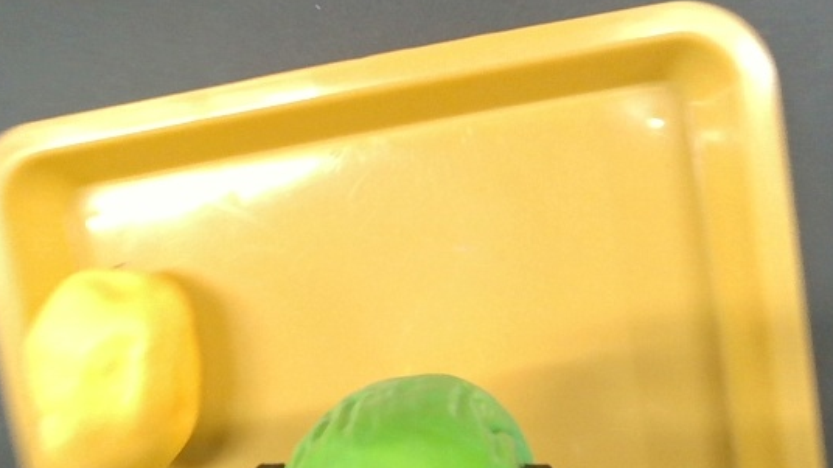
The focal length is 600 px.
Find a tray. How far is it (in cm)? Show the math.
Pixel: (543, 215)
Edge pixels: (7, 404), (802, 303)
Apparent span = √((802 - 7)² + (404 - 303)²) = 801 px
Actual span ≈ 32.8 cm
Distance = focal length · actual span / apparent span = 600 · 32.8 / 801 = 24.6 cm
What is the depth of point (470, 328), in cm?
27.3
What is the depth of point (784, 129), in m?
0.26
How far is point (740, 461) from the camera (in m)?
0.27
